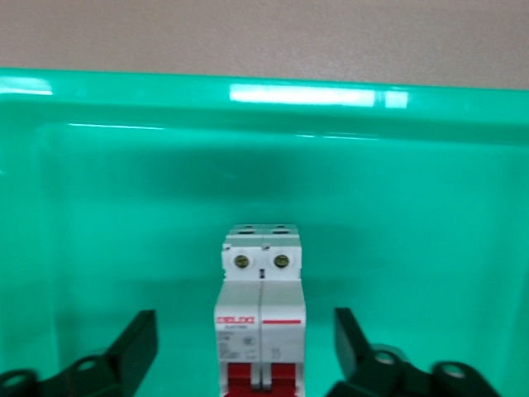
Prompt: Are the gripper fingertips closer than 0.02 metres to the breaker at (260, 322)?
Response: no

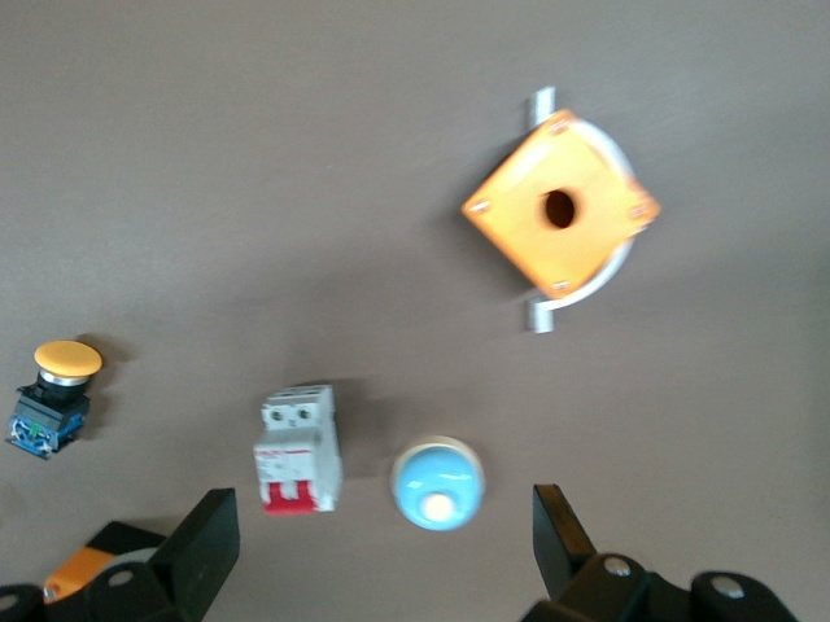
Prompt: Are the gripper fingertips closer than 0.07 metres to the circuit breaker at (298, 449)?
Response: no

